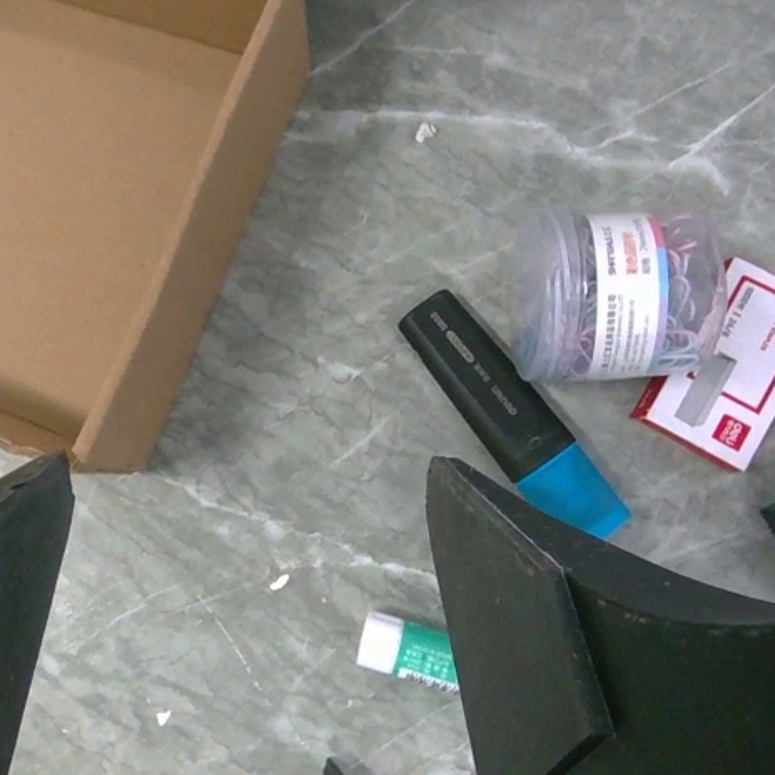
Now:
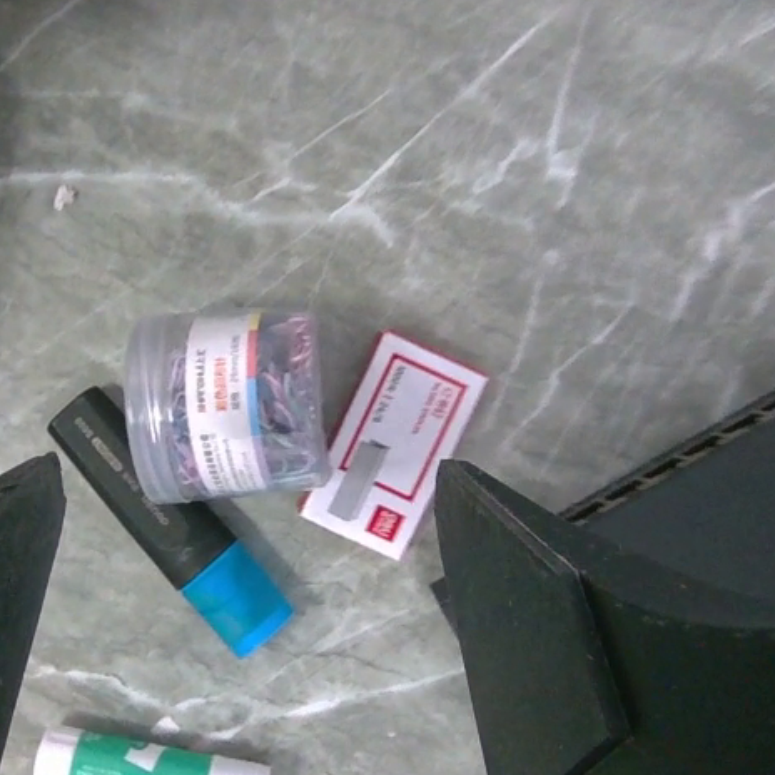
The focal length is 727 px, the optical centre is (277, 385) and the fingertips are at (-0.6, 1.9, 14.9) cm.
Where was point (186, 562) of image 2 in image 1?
[528, 454]
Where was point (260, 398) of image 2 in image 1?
[667, 267]
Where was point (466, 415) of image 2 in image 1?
out of view
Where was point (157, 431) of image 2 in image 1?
[558, 301]
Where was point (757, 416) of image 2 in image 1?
out of view
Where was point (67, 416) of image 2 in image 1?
[421, 313]
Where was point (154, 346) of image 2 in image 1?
[565, 225]
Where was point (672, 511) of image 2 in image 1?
out of view
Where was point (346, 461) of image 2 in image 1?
[693, 371]
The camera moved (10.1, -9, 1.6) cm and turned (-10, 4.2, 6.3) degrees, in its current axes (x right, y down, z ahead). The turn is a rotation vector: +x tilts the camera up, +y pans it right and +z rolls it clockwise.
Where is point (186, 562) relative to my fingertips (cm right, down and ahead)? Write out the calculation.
Match in image 1: (528, 454)
Lens distortion: small
Without the rotation = (528, 454) rotated by (10, -4.2, -6.3) degrees = (469, 302)
Parallax in x = 469 − 186 = 283 px
Pixels from centre = 469 − 277 = 192 px
Depth = (focal length × move right − pixels from centre × move ahead) / parallax = (727 × 10.1 − 192 × 1.6) / 283 = (7342.7 − 307.2) / 283 = 7035.5 / 283 = 24.9 cm
Right of the camera = (x − centre x) × depth / focal length = (186 − 277) × 24.9 / 727 = -3.1 cm
Down from the camera = (y − centre y) × depth / focal length = (562 − 385) × 24.9 / 727 = 6.1 cm
Offset = (right, down, depth) − fingertips = (-3.1, 6.1, 24.9) − (-0.6, 1.9, 14.9) = (-2.5, 4.2, 10.0) cm
Is that point where the fingertips would close? no
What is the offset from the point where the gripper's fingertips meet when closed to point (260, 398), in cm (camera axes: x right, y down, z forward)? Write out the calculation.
Match in image 1: (667, 267)
Lens distortion: small
Without the rotation = (667, 267) rotated by (10, -4.2, -6.3) degrees = (596, 98)
Parallax in x = 596 − 260 = 336 px
Pixels from centre = 596 − 277 = 319 px
Depth = (focal length × move right − pixels from centre × move ahead) / parallax = (727 × 10.1 − 319 × 1.6) / 336 = (7342.7 − 510.4) / 336 = 6832.3 / 336 = 20.3 cm
Right of the camera = (x − centre x) × depth / focal length = (260 − 277) × 20.3 / 727 = -0.5 cm
Down from the camera = (y − centre y) × depth / focal length = (398 − 385) × 20.3 / 727 = 0.4 cm
Offset = (right, down, depth) − fingertips = (-0.5, 0.4, 20.3) − (-0.6, 1.9, 14.9) = (0.1, -1.5, 5.4) cm
Is that point where the fingertips would close? no
